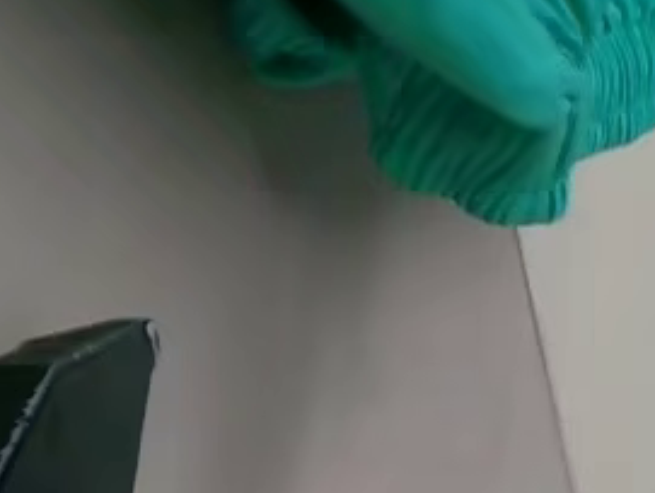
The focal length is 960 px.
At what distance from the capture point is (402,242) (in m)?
0.217

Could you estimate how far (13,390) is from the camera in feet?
0.241

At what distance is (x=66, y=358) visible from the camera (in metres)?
0.079

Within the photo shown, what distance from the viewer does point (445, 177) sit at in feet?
0.554

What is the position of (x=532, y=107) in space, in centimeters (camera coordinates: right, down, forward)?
(3.2, -2.2, 15.0)

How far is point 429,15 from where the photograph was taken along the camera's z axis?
14.2 cm

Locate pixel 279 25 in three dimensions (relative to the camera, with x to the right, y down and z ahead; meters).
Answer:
(-0.008, -0.037, 0.164)

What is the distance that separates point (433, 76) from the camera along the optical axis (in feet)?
0.523

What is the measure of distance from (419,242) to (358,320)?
33mm

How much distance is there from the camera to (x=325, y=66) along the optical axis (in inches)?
6.84

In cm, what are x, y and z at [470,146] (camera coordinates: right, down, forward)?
(2.5, -1.7, 16.4)

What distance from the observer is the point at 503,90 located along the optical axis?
5.83 inches

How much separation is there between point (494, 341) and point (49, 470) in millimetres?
183

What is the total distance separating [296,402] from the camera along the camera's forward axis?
0.179 meters
